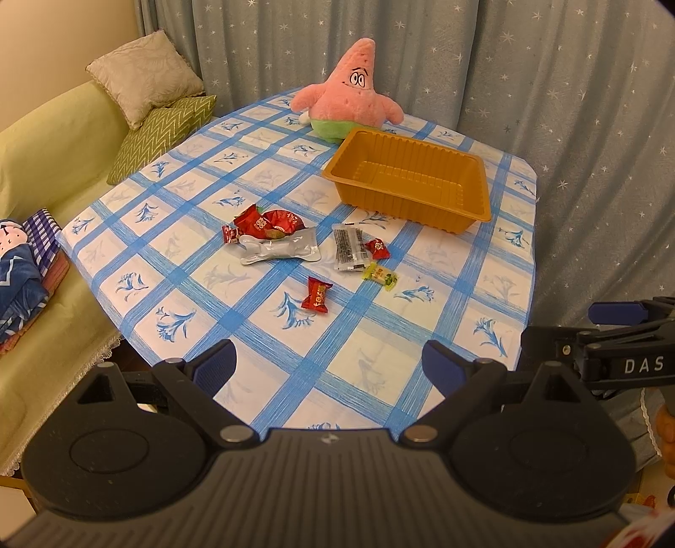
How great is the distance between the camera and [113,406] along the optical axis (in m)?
0.059

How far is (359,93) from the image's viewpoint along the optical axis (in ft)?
1.927

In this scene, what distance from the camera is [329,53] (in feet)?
2.801

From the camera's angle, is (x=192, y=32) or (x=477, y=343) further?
(x=192, y=32)

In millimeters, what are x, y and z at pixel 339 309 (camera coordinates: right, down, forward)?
(13, 55, 403)

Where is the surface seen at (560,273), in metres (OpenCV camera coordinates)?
(0.851, 0.023, 0.930)

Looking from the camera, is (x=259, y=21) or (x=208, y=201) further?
(x=259, y=21)

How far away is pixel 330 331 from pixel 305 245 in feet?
0.446

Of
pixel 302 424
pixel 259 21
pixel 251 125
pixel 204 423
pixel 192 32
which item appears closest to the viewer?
pixel 204 423

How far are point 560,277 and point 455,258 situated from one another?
31.81 inches

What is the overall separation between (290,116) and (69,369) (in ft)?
3.753

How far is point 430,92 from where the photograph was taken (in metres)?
0.757

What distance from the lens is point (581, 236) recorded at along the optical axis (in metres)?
0.803

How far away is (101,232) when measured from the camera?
0.478m

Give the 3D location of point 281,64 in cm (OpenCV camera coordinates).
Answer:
(-17.7, -75.2, 98.4)

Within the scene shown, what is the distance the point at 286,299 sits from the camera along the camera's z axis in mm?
410

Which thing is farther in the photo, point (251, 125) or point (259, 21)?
point (259, 21)

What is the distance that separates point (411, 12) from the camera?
0.683 metres

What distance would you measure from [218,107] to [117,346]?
1139mm

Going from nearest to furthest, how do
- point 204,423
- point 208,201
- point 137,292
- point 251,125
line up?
point 204,423 → point 137,292 → point 208,201 → point 251,125

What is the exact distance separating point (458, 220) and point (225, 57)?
4.043 ft

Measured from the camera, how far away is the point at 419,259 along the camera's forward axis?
18.32 inches

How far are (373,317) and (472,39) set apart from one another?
0.760m
